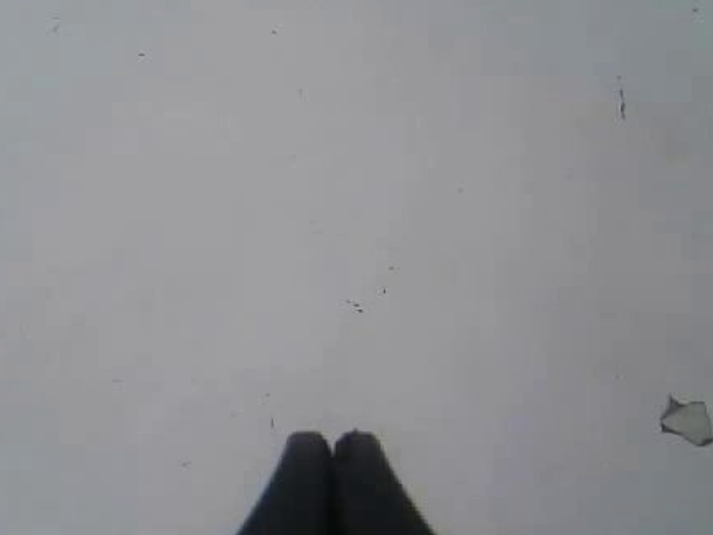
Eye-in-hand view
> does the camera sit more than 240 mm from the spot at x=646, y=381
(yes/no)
Yes.
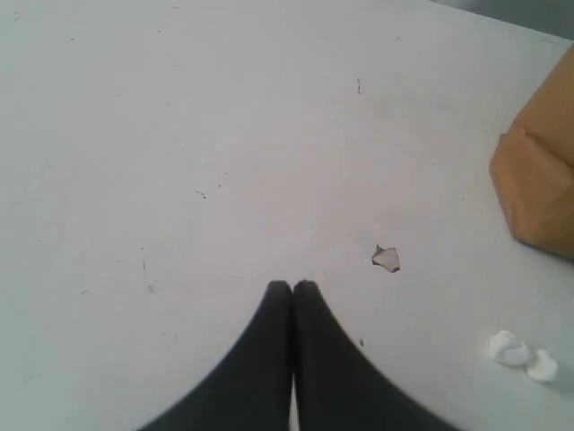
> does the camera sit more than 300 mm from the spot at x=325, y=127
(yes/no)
Yes.
